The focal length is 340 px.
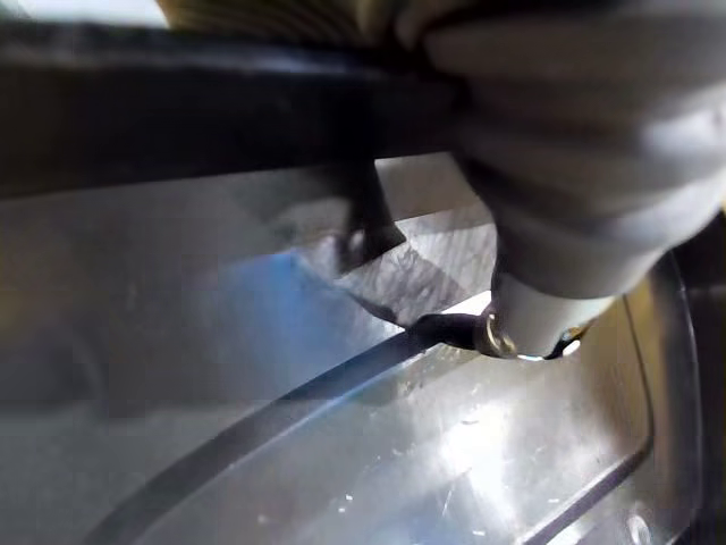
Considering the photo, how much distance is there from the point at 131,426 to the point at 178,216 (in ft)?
0.288

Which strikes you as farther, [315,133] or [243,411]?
[243,411]

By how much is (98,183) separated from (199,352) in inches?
2.90

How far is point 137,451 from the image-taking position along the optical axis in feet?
0.453

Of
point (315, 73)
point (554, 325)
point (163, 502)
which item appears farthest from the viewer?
point (163, 502)

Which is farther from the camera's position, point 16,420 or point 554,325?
point 16,420

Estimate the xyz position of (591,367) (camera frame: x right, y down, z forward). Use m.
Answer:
(0.097, 0.037, 0.151)

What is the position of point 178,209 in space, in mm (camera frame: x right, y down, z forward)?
(-82, -31, 147)

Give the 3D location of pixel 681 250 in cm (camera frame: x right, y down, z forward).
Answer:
(16.7, -1.7, 18.4)

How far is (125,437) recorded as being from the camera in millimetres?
137

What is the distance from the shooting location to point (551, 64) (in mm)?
63

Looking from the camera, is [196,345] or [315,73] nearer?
[315,73]

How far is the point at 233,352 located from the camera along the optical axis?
5.88 inches

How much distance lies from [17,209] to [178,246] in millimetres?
54

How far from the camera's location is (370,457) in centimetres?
16.1

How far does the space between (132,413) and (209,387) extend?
0.029 meters

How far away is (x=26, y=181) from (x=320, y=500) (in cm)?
16.4

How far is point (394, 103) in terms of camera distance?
0.062 meters

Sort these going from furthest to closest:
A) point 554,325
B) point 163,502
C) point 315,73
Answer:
point 163,502 → point 315,73 → point 554,325

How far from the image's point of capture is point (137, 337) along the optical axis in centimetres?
14.2

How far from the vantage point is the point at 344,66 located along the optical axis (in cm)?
7.8

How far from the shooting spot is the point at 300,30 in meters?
0.074

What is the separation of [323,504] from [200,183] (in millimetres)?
158
